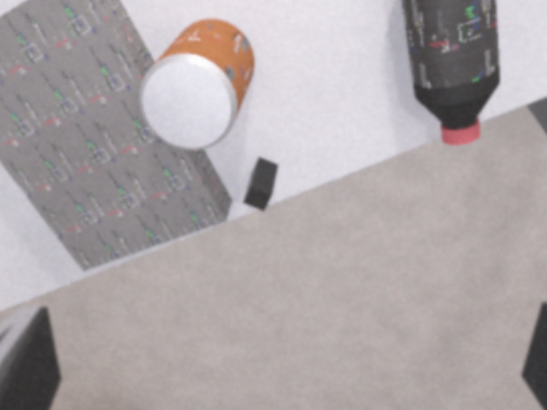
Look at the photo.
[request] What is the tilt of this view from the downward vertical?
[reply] 31 degrees.
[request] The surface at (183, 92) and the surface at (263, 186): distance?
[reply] 5.2in.
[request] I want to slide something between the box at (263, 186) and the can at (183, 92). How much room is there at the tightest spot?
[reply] 2.5in.
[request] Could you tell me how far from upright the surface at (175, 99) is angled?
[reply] 90 degrees.
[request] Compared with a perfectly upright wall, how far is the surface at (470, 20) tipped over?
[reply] 72 degrees.
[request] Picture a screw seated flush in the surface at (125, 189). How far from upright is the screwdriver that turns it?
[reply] 0 degrees.
